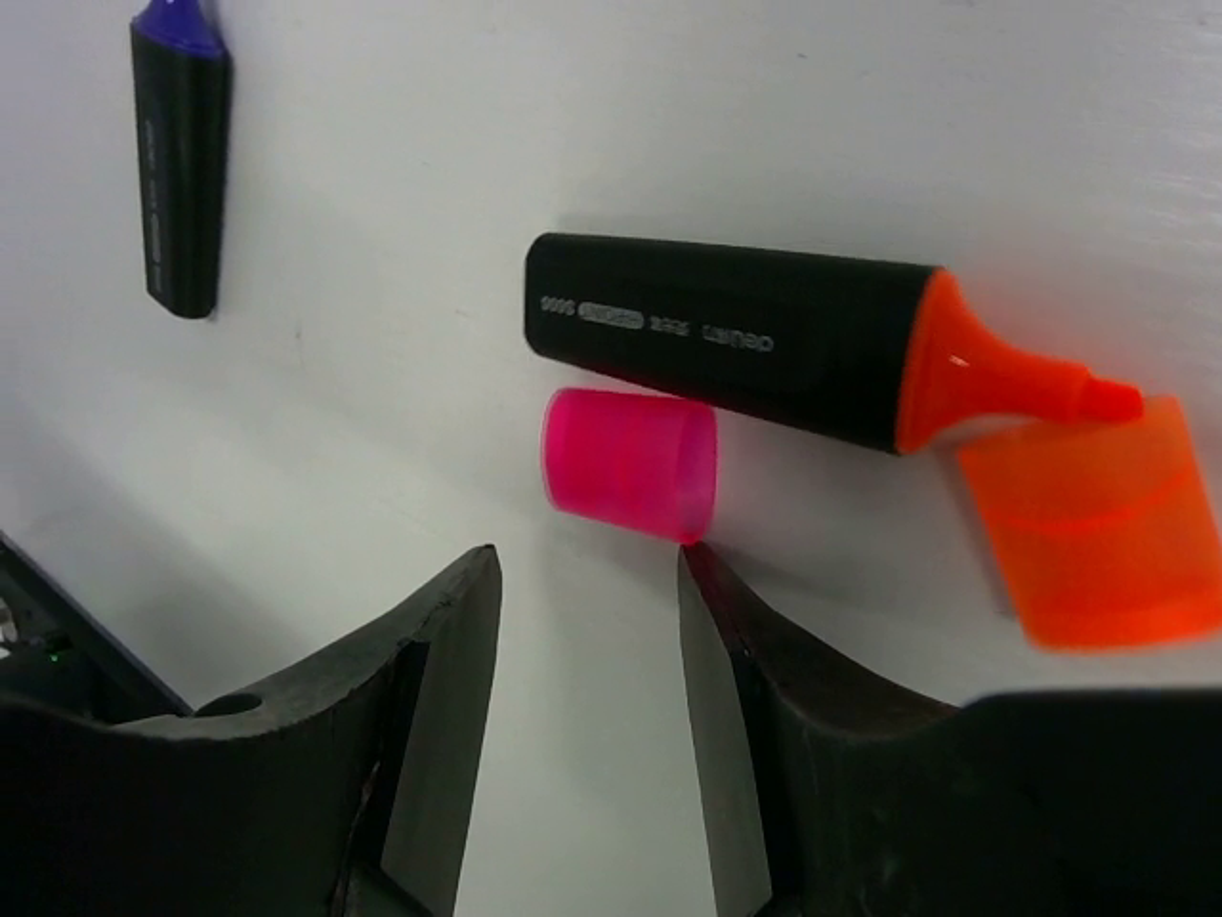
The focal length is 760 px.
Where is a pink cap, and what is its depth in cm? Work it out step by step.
Pixel: (631, 465)
Opposite edges: (544, 457), (717, 473)
Apparent size = sqrt((717 - 544)^2 + (473 - 457)^2) = 174 px
Physical size ≈ 3.3 cm
Distance = focal length * physical size / apparent size = 760 * 3.3 / 174 = 14.4 cm
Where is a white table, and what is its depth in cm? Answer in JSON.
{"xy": [917, 115], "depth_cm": 10.8}
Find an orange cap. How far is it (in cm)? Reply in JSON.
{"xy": [1098, 535], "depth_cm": 9.9}
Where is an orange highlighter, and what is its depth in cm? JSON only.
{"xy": [726, 341], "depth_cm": 12.1}
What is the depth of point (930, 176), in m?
0.11
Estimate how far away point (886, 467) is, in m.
0.12
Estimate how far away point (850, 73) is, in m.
0.11
